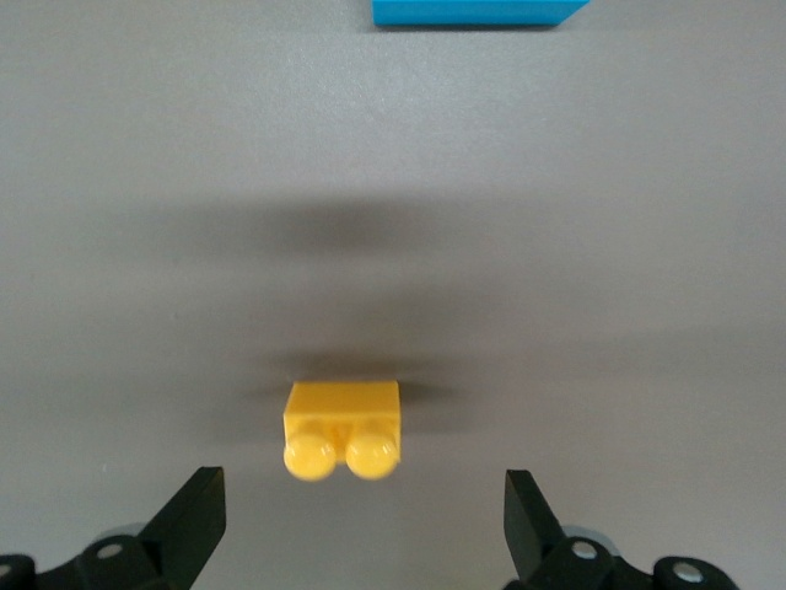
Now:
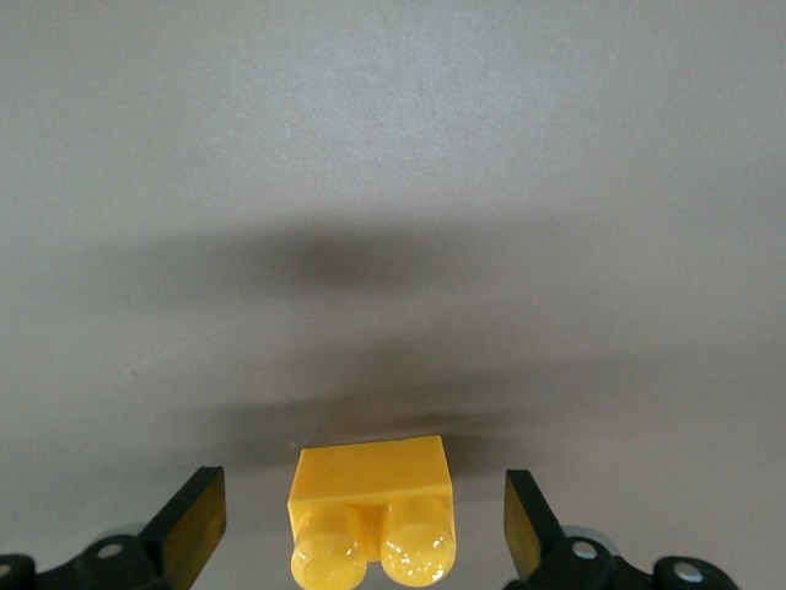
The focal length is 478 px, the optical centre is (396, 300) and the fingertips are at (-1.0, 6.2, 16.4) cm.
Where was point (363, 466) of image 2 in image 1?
[338, 397]
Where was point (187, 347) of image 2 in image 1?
[214, 298]
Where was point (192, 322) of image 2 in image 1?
[218, 279]
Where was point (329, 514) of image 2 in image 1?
[312, 426]
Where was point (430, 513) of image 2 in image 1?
[383, 429]
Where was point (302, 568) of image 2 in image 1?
[291, 459]
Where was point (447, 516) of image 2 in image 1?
[394, 433]
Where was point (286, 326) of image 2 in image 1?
[291, 287]
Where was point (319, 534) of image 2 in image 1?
[304, 437]
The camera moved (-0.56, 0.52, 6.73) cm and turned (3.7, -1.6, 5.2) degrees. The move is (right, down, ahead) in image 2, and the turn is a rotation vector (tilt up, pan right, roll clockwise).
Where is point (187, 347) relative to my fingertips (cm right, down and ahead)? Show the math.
In image 1: (214, 298)
Lens distortion: small
Without the rotation = (214, 298) rotated by (-3.7, 1.6, -5.2) degrees = (231, 345)
Shift in x = 231 - 187 = 44 px
Pixels from centre = 231 - 396 = -165 px
Depth = (focal length × move right - pixels from centre × move ahead) / shift = (478 × (-0.56) - (-165) × 6.73) / 44 = (-267.68 - (-1110.45)) / 44 = 842.77 / 44 = 19.2 cm
Right of the camera = (x - centre x) × depth / focal length = (187 - 396) × 19.2 / 478 = -8.4 cm
Down from the camera = (y - centre y) × depth / focal length = (347 - 300) × 19.2 / 478 = 1.9 cm
From the fingertips = (right, down, depth) - fingertips = (-8.4, 1.9, 19.2) - (-1.0, 6.2, 16.4) = (-7.4, -4.3, 2.8) cm
Would the fingertips close on that exact spot? no
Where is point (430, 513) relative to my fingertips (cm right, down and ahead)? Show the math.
In image 1: (383, 429)
Lens distortion: small
Without the rotation = (383, 429) rotated by (-3.7, 1.6, -5.2) degrees = (410, 463)
Shift in y = 463 - 513 = -50 px
Pixels from centre = 463 - 300 = 163 px
Depth = (focal length × move down - pixels from centre × move ahead) / shift = (478 × 0.52 - 163 × 6.73) / (-50) = (248.56 - 1096.99) / (-50) = -848.43 / (-50) = 17.0 cm
Right of the camera = (x - centre x) × depth / focal length = (430 - 396) × 17.0 / 478 = 1.2 cm
Down from the camera = (y - centre y) × depth / focal length = (513 - 300) × 17.0 / 478 = 7.6 cm
From the fingertips = (right, down, depth) - fingertips = (1.2, 7.6, 17.0) - (-1.0, 6.2, 16.4) = (2.2, 1.4, 0.6) cm
Would the fingertips close on that exact spot? maybe
